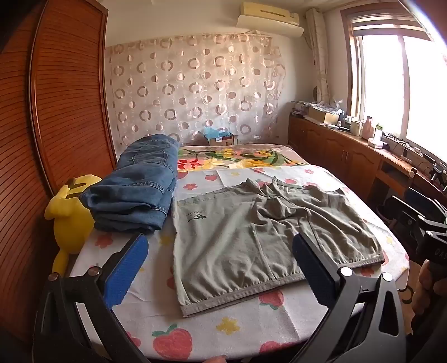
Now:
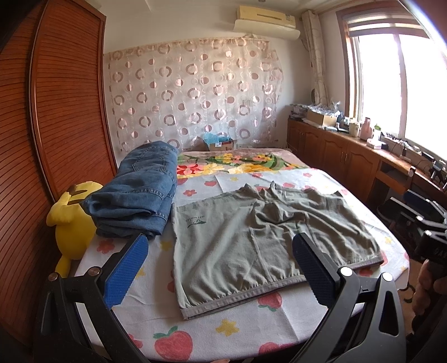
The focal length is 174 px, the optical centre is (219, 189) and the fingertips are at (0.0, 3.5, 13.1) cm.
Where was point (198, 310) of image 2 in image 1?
[198, 307]
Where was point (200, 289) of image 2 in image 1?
[200, 285]
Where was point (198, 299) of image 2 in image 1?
[198, 296]
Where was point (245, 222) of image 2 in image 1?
[246, 217]
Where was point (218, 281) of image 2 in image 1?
[219, 278]
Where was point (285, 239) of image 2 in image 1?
[287, 236]
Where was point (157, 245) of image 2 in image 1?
[156, 240]
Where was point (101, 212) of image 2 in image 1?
[100, 206]
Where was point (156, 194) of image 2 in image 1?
[156, 187]
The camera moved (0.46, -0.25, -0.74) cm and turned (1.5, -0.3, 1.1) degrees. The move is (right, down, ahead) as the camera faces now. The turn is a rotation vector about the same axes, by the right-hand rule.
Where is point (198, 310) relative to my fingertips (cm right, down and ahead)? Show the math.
Match in image 1: (198, 307)
Lens distortion: too large to triangulate
Depth ≈ 18.4 cm
Right of the camera ≈ -2.7 cm
Down from the camera ≈ 15.7 cm
From the fingertips = (right, down, depth) - fingertips = (-2.7, 15.7, 18.4) - (0.0, 3.5, 13.1) = (-2.7, 12.2, 5.3) cm
Would the fingertips close on that exact spot? no
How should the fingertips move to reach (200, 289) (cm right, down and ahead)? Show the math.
Match in image 1: (200, 285)
Lens distortion: too large to triangulate
Depth ≈ 21.3 cm
Right of the camera ≈ -2.7 cm
Down from the camera ≈ 14.0 cm
From the fingertips = (right, down, depth) - fingertips = (-2.7, 14.0, 21.3) - (0.0, 3.5, 13.1) = (-2.7, 10.5, 8.2) cm
Would the fingertips close on that exact spot? no
